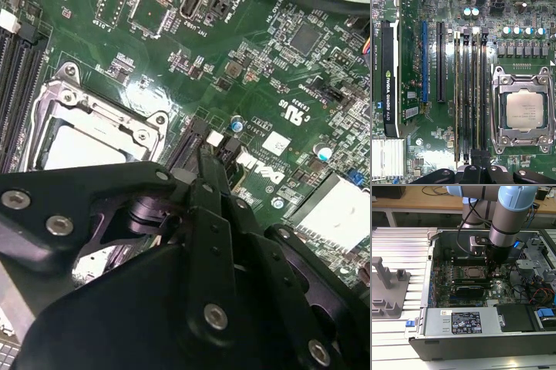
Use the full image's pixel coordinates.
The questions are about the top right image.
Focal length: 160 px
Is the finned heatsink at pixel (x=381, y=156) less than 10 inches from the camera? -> Yes
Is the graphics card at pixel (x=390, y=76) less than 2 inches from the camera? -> No
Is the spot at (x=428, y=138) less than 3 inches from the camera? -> No
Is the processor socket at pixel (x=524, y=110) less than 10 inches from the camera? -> Yes
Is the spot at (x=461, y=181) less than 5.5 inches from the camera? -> Yes
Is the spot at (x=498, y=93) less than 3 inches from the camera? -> No
